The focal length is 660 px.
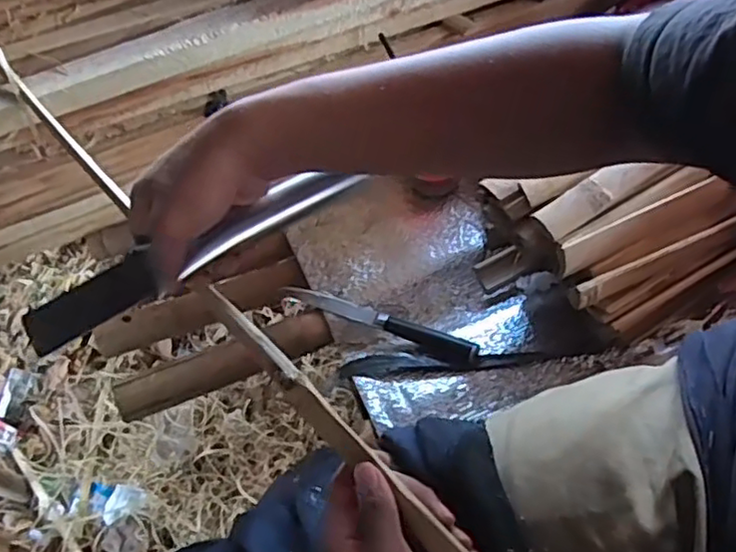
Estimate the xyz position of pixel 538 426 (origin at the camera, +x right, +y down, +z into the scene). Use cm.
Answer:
(11.7, 10.4, 45.2)

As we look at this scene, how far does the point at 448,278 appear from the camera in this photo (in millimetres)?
720

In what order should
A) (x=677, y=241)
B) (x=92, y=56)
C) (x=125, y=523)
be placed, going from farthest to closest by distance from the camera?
(x=125, y=523) > (x=92, y=56) > (x=677, y=241)

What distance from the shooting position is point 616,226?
0.569m

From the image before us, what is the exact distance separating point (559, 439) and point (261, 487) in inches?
29.55

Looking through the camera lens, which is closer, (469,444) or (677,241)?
(469,444)

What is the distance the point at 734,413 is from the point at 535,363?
9.32 inches

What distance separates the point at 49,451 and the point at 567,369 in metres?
0.962

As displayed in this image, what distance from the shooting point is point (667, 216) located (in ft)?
1.884

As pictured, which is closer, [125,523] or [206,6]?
[206,6]

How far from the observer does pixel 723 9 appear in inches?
12.06

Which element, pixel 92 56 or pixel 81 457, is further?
pixel 81 457

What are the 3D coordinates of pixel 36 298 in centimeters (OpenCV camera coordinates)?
(-68.8, 4.7, 136.6)

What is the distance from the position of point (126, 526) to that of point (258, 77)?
0.755 meters

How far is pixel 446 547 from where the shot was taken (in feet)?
1.268

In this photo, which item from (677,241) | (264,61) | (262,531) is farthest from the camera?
(264,61)

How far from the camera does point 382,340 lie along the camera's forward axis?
684 millimetres

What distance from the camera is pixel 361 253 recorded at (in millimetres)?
739

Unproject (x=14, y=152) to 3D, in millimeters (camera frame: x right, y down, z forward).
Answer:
(-382, -133, 711)

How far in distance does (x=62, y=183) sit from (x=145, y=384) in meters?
0.239

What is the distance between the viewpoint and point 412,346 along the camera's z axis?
0.669 meters

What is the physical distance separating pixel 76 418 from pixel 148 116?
68.5 cm

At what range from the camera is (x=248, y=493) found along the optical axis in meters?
1.062
